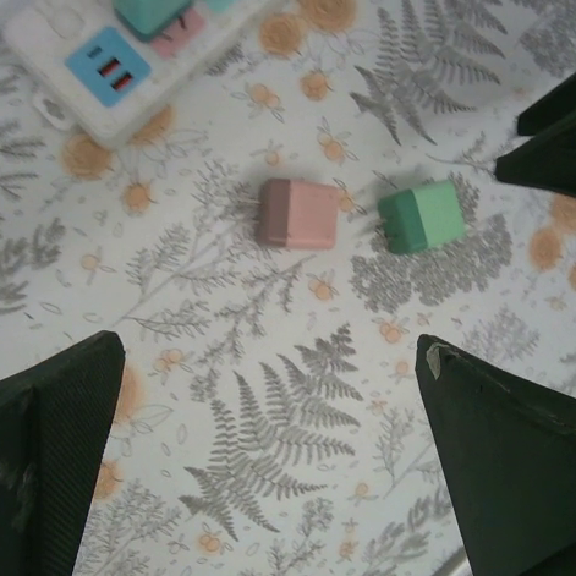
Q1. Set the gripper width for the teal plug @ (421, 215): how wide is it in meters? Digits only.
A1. 0.051

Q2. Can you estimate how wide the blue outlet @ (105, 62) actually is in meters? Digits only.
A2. 0.033

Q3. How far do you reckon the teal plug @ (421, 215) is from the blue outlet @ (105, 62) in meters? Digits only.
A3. 0.209

